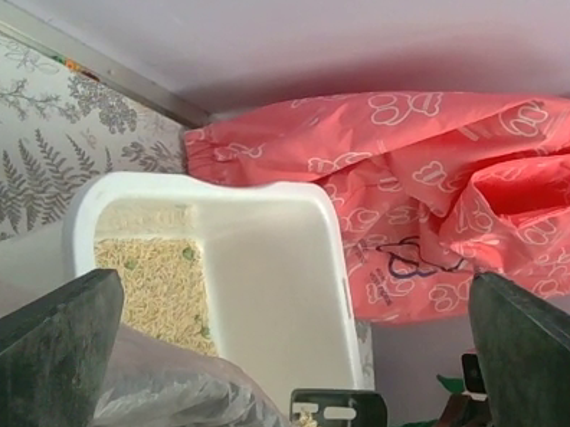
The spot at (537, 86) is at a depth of 680 millimeters.
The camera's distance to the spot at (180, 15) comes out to 527 millimeters.
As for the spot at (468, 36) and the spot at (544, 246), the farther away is the spot at (544, 246).
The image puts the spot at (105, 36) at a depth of 559 millimeters.
